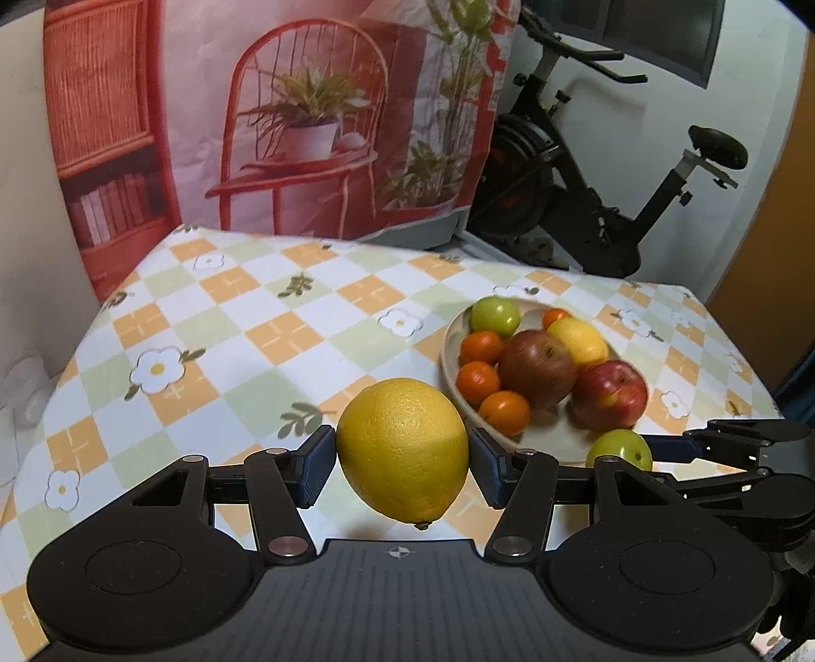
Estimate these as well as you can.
### If the camera's near clipping plane were pushed steadily outward, which of the lemon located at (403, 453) or the green fruit located at (626, 444) would get clipped first?
[A] the green fruit
[B] the lemon
B

### Sweeping your eyes across this photo in one direction, from which side, right or left, should you start so that the green fruit located at (626, 444) is seen before the lemon?
[A] right
[B] left
A

### To group a napkin with the green fruit located at (626, 444), which side of the photo, right or left, should it be placed on?
[A] left
[B] right
B

### Does `assert z(the lemon) <= z(the green fruit located at (626, 444))` pass, with z the distance along the camera's optical axis?
[A] no
[B] yes
B

